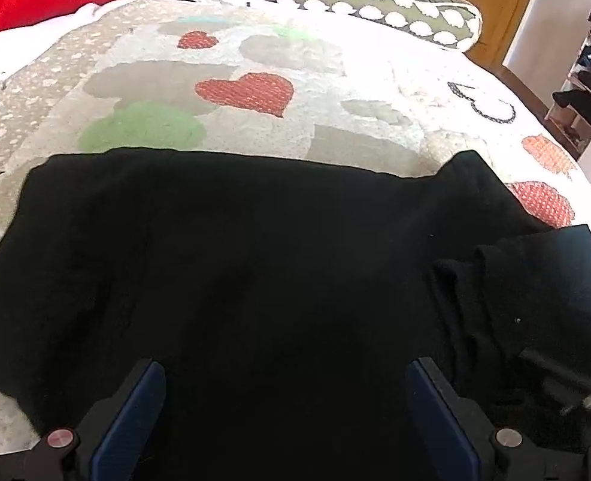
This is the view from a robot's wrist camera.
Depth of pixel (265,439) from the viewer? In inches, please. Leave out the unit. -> 4.7
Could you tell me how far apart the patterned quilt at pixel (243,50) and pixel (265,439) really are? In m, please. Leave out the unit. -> 0.398
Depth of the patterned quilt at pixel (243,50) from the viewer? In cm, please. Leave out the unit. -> 38.5
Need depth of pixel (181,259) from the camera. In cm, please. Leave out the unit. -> 15.7
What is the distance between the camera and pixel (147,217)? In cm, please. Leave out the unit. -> 16.5
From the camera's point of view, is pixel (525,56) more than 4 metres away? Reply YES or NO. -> NO
